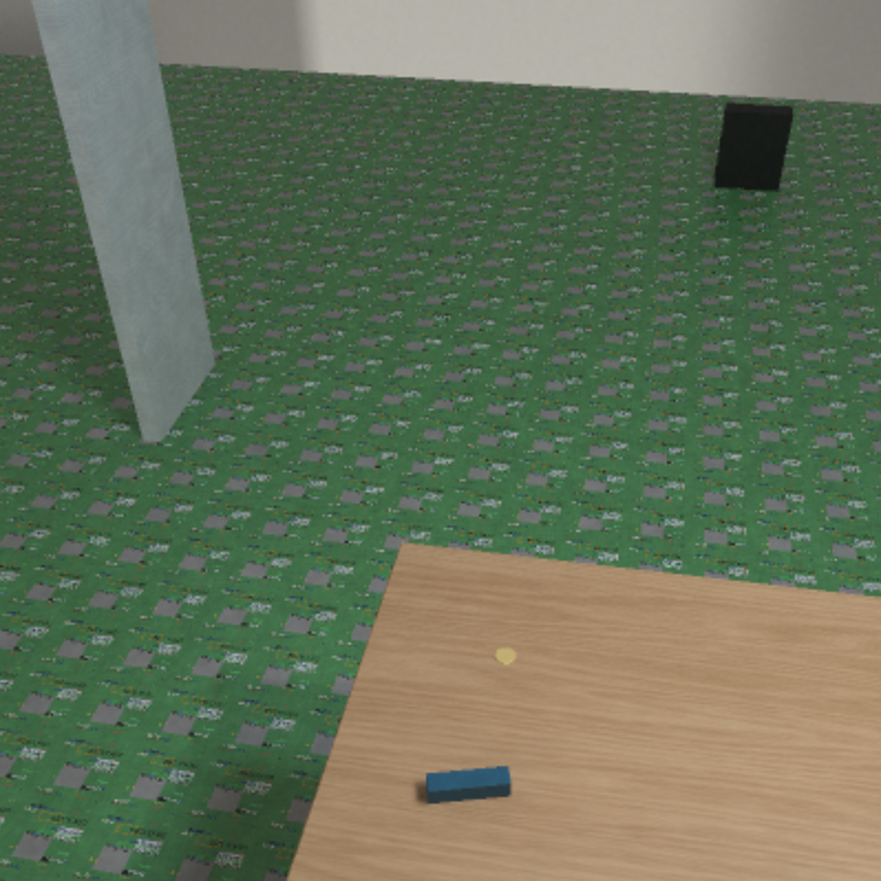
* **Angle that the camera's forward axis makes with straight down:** 54°
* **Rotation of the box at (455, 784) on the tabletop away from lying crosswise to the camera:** 5°
